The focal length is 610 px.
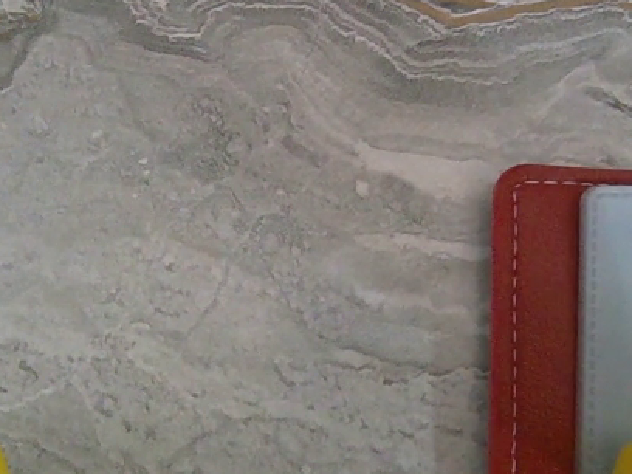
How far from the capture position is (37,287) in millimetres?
111

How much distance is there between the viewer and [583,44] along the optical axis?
4.49 inches

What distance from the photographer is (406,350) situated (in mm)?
106

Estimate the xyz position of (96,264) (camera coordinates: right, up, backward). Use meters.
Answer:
(-0.041, -0.005, -0.111)

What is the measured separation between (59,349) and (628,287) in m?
0.099

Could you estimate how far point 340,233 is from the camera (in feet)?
0.361

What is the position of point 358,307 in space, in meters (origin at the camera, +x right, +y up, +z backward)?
(0.007, -0.013, -0.108)

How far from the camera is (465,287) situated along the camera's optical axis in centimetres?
10.8

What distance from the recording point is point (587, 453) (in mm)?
98

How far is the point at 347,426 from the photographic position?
0.105m

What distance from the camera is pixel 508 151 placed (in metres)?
0.111

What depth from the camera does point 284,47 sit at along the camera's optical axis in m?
0.116

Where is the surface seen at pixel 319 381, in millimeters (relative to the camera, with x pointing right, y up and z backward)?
(1, -25, -106)

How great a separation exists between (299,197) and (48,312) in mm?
51

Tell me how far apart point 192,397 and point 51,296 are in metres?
0.032

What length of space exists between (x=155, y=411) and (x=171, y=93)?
0.193 feet

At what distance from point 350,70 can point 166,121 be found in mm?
36
